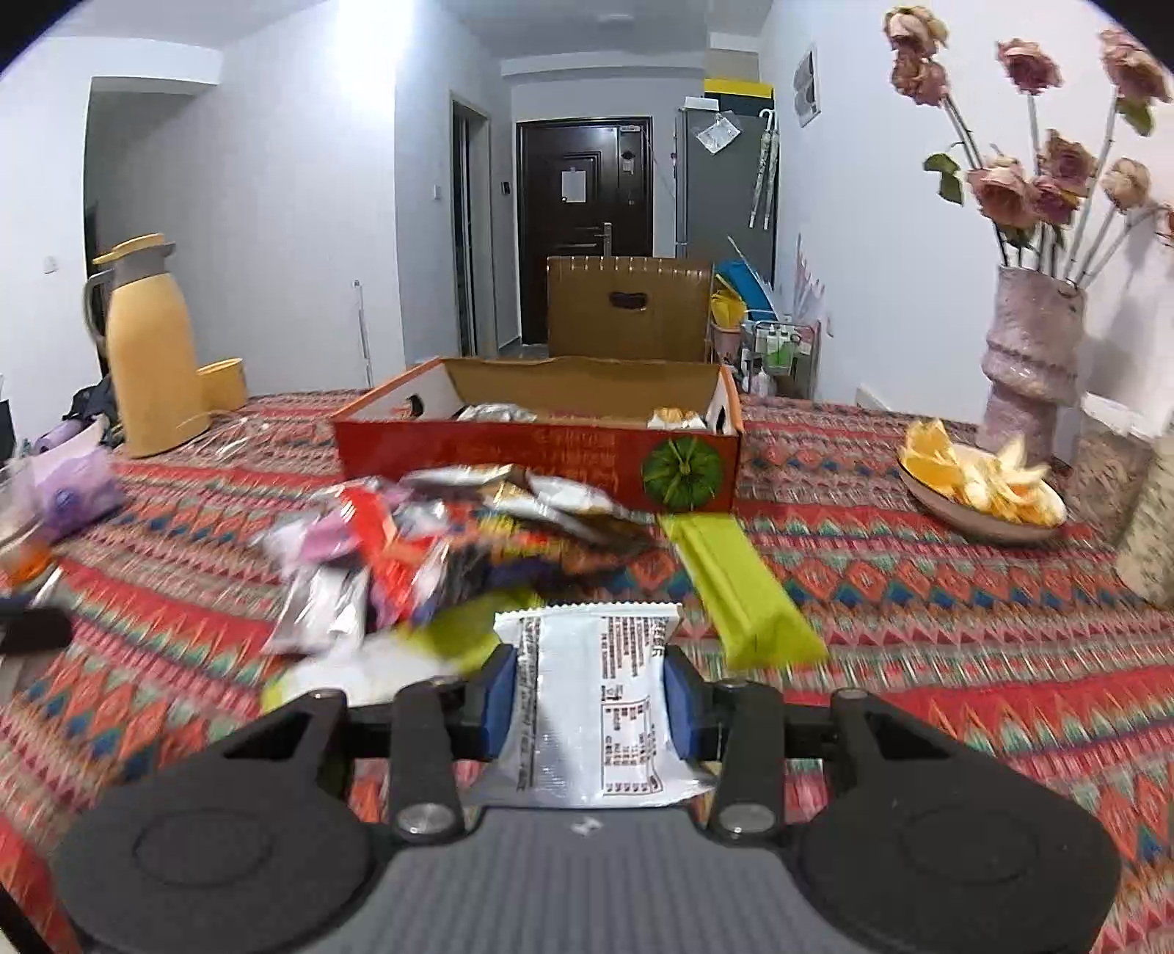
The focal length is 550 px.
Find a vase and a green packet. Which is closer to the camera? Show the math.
Vase: pixel (1028, 353), depth ≈ 44.2 cm
Green packet: pixel (742, 588), depth ≈ 28.7 cm
Depths: 28.7 < 44.2
Closer to the camera: green packet
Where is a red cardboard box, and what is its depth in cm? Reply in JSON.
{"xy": [536, 459], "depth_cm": 40.0}
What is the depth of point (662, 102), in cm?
357.5
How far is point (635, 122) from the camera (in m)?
3.715
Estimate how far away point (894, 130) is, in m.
0.952
